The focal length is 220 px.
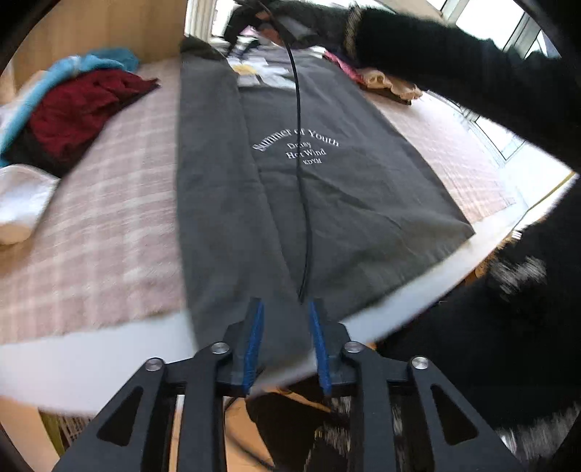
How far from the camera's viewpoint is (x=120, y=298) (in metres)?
0.14

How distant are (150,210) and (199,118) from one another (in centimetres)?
14.4

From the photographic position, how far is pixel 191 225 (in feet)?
0.59

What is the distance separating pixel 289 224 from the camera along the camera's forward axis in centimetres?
20.5

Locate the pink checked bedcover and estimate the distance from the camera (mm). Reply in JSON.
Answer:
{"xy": [108, 217], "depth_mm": 158}

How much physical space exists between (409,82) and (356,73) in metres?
0.16

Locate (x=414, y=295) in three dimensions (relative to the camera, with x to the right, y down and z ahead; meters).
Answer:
(0.137, 0.053, 0.213)

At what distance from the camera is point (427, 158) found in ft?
1.14

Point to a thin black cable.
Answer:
[299, 145]

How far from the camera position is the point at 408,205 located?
26.2 centimetres

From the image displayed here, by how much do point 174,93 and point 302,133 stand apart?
21.5cm

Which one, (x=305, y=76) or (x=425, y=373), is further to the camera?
(x=305, y=76)

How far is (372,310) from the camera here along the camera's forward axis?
7.60 inches

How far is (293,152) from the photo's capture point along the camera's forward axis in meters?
0.25

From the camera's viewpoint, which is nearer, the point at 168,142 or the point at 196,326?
the point at 196,326

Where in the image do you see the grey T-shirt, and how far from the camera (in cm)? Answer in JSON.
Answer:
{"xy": [326, 189], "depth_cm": 23.6}

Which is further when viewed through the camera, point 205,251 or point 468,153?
point 468,153

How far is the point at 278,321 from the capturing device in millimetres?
166

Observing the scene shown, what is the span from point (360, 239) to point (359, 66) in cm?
43.1

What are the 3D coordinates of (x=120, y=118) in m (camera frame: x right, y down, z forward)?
(-0.237, -0.181, 0.208)
